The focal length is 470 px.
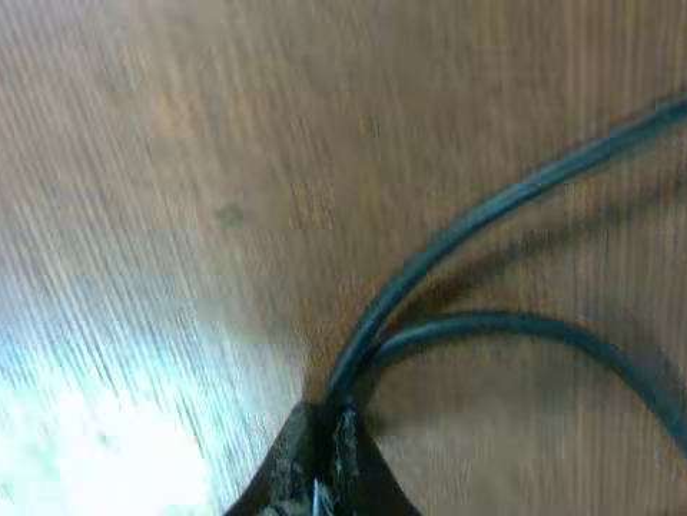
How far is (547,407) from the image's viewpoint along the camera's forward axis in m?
0.10

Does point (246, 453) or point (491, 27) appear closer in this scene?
point (491, 27)

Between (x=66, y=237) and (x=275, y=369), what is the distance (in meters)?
0.05

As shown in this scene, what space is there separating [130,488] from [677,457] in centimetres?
12.1

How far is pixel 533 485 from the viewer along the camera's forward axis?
0.345 feet

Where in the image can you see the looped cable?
[478, 217]

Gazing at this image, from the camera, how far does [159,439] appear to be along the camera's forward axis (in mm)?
97

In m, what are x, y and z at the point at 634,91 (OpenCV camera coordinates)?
(0.051, -0.029, 0.082)

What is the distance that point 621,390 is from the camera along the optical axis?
0.325 feet

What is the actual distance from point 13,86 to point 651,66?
0.357 feet

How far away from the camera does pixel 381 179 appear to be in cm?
8.4

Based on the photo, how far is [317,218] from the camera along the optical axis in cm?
8.5

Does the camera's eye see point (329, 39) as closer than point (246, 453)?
Yes

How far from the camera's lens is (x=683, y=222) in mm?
89

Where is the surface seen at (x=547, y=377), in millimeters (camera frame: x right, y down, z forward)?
(42, 25, 97)

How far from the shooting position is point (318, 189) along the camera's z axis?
0.08 meters

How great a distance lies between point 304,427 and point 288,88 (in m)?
0.06
